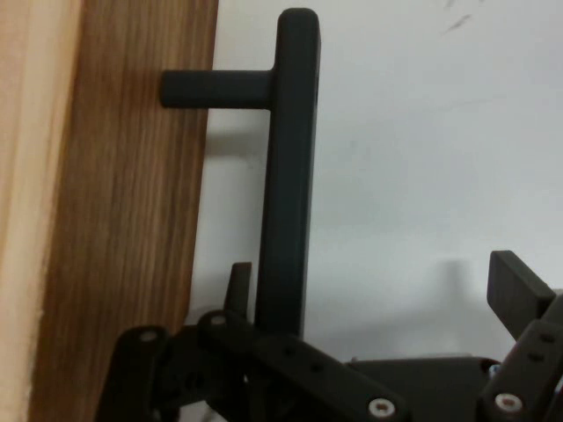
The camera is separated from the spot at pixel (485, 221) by 0.224 m.
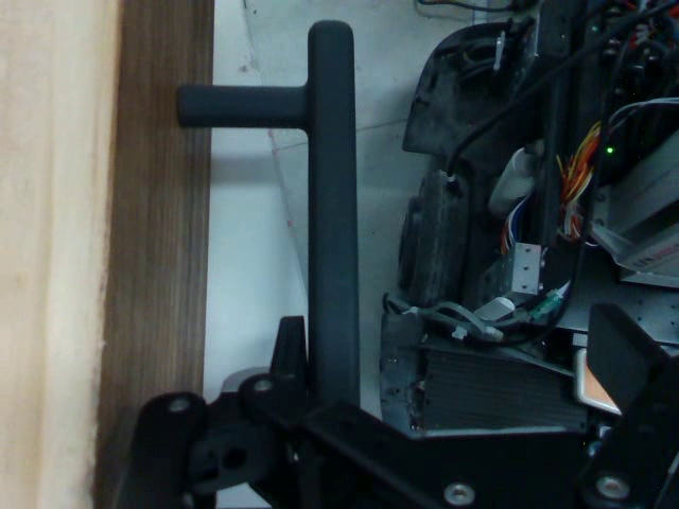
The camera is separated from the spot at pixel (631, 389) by 0.153 m.
